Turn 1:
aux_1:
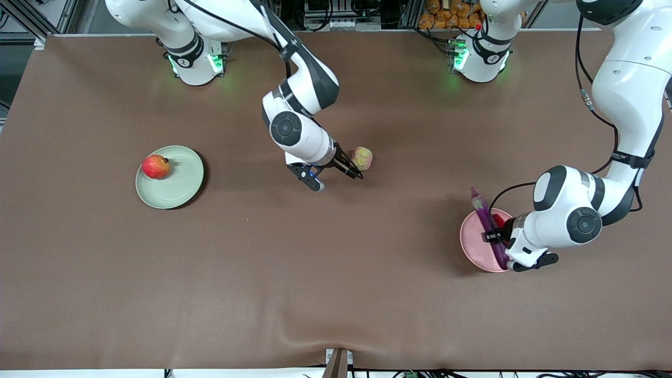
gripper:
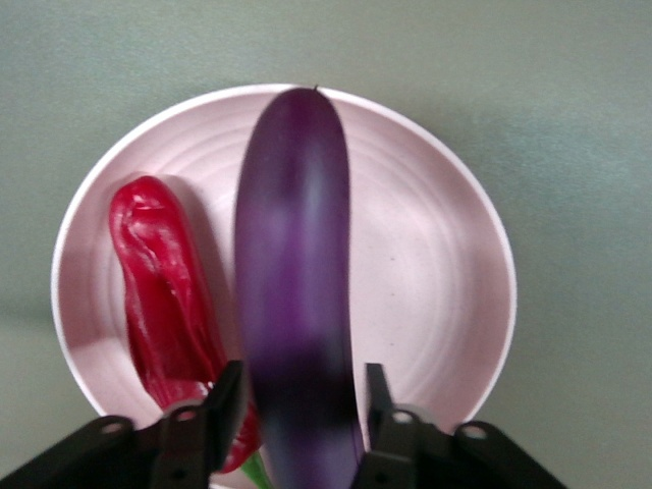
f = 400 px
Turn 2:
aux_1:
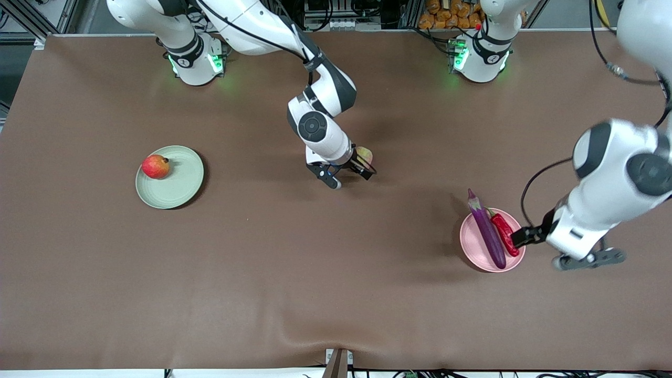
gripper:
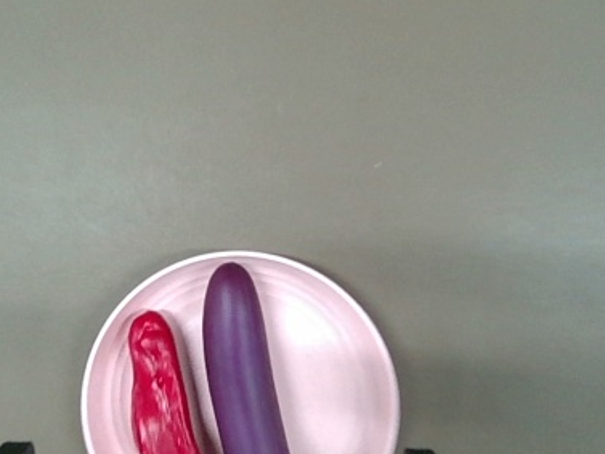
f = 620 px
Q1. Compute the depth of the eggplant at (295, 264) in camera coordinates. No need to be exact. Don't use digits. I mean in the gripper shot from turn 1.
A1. Five inches

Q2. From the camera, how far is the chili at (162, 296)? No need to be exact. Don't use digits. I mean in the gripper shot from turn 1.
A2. Six inches

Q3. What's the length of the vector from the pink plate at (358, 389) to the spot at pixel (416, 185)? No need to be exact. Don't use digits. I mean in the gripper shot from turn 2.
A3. Five inches

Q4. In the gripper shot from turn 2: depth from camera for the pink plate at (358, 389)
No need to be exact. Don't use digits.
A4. Sixteen inches

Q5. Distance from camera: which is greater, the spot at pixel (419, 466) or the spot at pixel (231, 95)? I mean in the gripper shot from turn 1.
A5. The spot at pixel (231, 95)

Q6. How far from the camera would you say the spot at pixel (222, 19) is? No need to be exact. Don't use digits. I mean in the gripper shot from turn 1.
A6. Six inches

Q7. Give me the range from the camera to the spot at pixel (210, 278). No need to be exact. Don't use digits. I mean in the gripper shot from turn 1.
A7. Seven inches

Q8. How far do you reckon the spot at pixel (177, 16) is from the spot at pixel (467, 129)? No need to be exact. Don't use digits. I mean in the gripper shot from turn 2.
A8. Eight inches

